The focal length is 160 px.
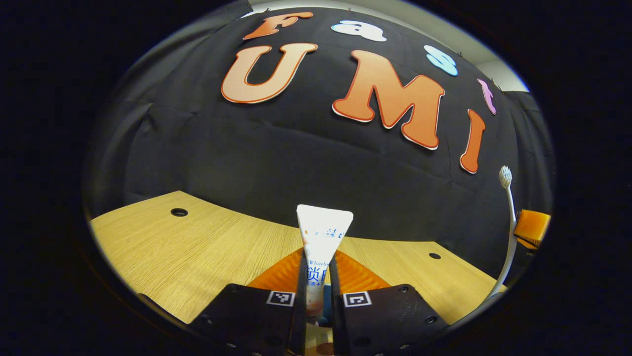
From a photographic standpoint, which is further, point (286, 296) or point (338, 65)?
point (338, 65)

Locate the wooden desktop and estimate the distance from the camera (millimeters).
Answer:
(197,247), 238 millimeters

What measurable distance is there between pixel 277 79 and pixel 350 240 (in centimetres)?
62.2

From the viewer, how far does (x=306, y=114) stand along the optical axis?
0.397 meters

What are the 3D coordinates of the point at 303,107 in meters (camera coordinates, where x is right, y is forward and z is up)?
(-0.031, 0.391, 0.228)

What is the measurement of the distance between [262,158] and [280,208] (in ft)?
0.600

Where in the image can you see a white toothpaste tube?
(323,232)

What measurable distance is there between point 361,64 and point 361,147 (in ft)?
1.014

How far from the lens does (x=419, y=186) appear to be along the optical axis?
463 millimetres

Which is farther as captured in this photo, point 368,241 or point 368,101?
point 368,241

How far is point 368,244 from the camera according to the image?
471 millimetres

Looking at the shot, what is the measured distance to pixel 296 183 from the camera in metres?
0.455

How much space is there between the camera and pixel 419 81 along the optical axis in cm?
34.9

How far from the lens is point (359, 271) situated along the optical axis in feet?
0.314

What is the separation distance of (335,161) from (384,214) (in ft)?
0.885

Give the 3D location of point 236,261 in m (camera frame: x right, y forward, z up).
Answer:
(-0.160, 0.254, -0.187)

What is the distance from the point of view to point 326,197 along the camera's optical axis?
0.469 m

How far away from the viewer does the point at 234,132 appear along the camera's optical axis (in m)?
0.407

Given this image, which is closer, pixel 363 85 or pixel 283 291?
pixel 283 291
